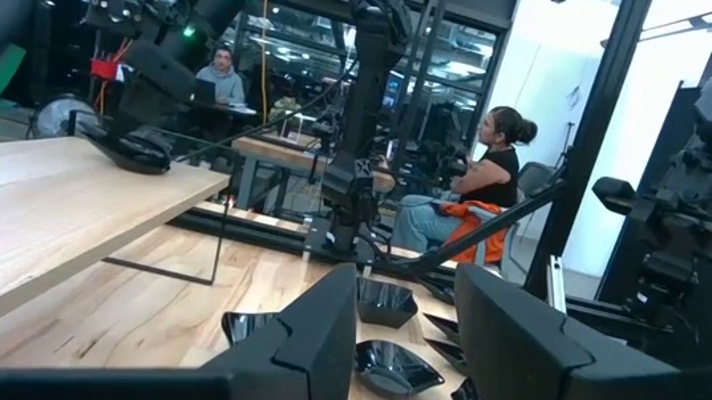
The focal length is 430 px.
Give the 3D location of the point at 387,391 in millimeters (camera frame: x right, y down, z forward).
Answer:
(31, 191, 423)

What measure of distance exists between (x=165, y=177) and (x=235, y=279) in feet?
0.663

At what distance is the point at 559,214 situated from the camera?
2.369 feet

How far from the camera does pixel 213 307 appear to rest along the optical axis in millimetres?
511

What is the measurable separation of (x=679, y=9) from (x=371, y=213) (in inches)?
147.54

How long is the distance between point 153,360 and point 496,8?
4278 millimetres

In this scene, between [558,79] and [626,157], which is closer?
[626,157]

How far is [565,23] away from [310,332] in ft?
15.140

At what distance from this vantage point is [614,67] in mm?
677

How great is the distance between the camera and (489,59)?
399.5 centimetres

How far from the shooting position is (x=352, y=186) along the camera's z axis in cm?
71.3

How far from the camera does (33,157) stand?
408 mm

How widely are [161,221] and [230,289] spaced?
0.791 feet

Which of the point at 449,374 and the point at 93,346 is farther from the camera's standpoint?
the point at 449,374

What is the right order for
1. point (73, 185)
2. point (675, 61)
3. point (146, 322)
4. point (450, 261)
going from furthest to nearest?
1. point (675, 61)
2. point (450, 261)
3. point (146, 322)
4. point (73, 185)

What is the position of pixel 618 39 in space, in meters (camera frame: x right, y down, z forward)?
(0.421, -0.258, 0.677)

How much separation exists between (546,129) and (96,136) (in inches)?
168.04

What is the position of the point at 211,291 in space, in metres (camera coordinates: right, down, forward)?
(-0.183, 0.117, 0.551)

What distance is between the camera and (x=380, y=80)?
0.666 metres

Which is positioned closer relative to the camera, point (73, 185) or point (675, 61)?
point (73, 185)

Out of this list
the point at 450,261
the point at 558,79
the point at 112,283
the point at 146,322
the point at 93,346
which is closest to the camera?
the point at 93,346

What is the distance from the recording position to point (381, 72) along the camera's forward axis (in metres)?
0.662

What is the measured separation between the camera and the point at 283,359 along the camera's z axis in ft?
0.198
